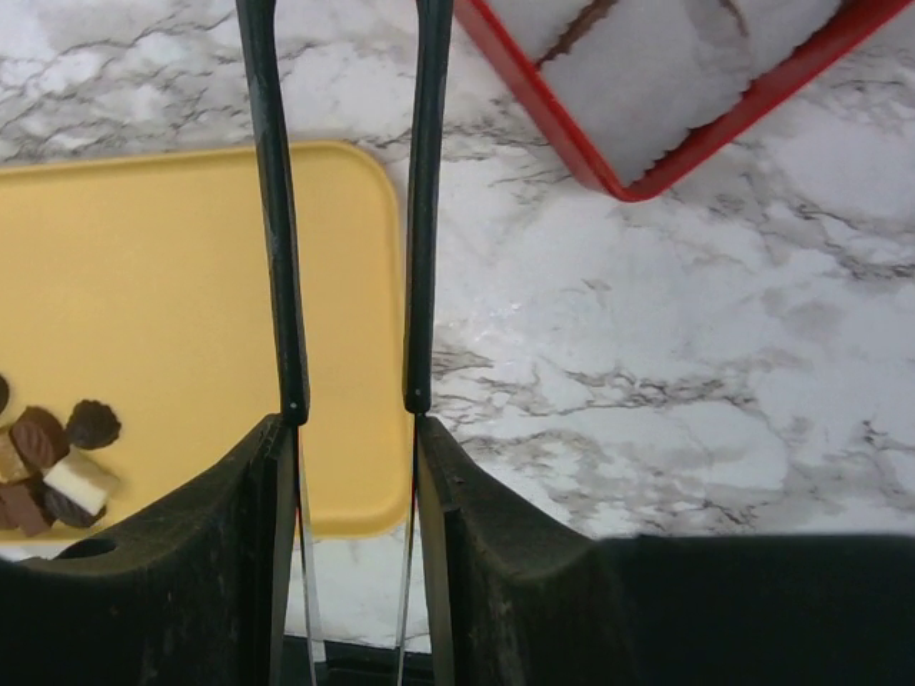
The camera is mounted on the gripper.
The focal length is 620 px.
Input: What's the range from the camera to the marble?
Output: about 325 millimetres
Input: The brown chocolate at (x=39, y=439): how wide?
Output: about 32 millimetres
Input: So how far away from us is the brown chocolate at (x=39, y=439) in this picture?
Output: about 351 millimetres
